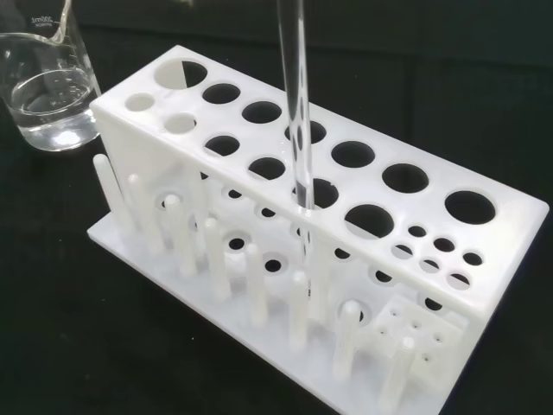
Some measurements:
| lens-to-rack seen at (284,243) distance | 12.9 inches |
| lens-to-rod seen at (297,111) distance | 7.5 inches |
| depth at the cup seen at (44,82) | 14.1 inches |
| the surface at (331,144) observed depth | 10.4 inches |
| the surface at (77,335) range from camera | 11.7 inches |
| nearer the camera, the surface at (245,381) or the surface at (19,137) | the surface at (245,381) |
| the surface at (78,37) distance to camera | 14.1 inches |
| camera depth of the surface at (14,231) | 13.7 inches |
